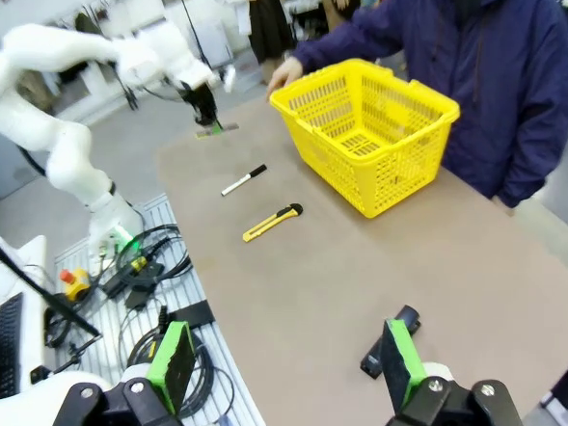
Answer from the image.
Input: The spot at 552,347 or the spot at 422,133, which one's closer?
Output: the spot at 552,347
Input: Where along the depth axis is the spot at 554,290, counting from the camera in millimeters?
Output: ~445 mm
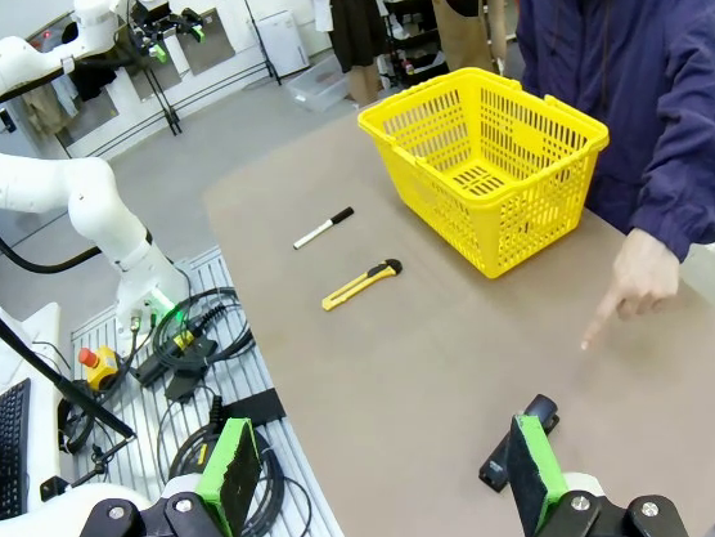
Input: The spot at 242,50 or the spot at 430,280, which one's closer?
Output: the spot at 430,280
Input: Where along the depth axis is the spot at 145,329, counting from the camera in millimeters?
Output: ~931 mm
